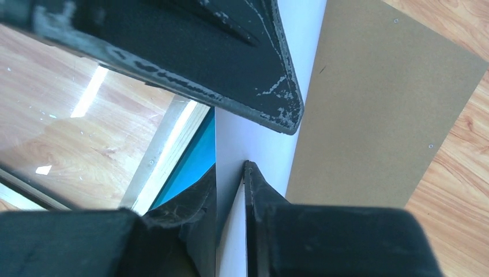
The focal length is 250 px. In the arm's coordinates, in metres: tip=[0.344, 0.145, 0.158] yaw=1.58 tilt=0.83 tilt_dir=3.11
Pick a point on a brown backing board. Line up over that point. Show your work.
Brown backing board: pixel (396, 78)
Going straight down, the gripper lands at: (232, 167)
Gap right in the image ~ 0.191 m
Gap up in the image ~ 0.080 m
Image right, in the arm's axes = (cos(yaw), sin(yaw)) = (cos(1.58), sin(1.58)) = (-0.009, 1.000)
Image up, in the arm's axes = (-sin(yaw), cos(yaw)) = (-1.000, -0.009)
Move = gap right * image right + gap up * image up = 0.191 * (-0.009, 1.000) + 0.080 * (-1.000, -0.009) = (-0.082, 0.190) m
Goal = tip + move = (0.344, 0.145) + (-0.082, 0.190) = (0.262, 0.335) m
Distance to move = sqrt((-0.082)**2 + 0.190**2) = 0.207 m
Already lined up (within 0.02 m)? 0.207 >= 0.02, so no
